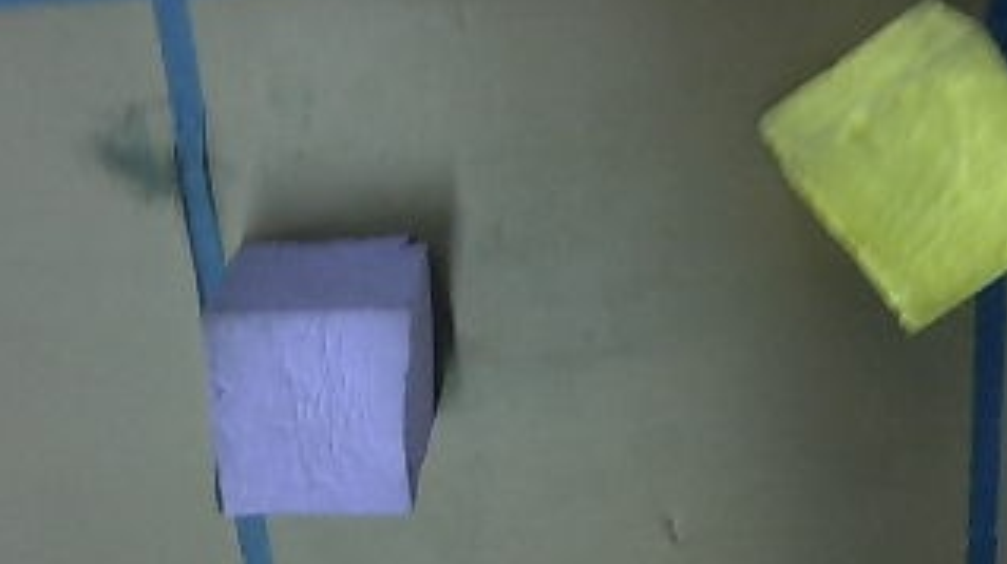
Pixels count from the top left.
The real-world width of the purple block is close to 61 mm.
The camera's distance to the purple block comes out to 393 mm.
